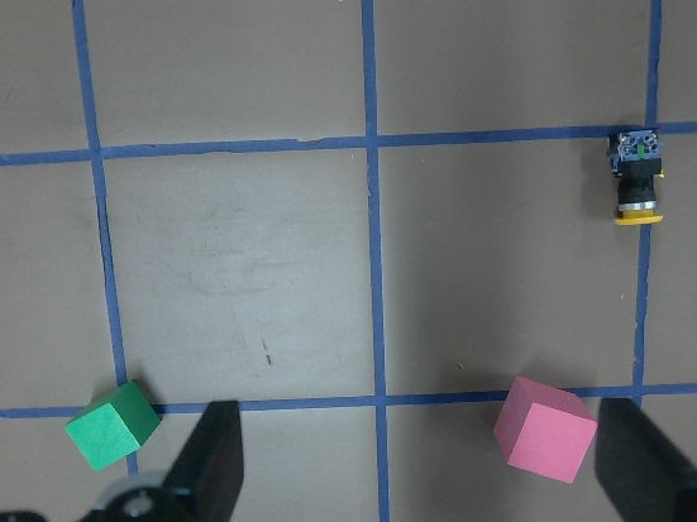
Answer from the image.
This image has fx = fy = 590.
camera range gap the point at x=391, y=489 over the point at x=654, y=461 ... 45.2 cm.
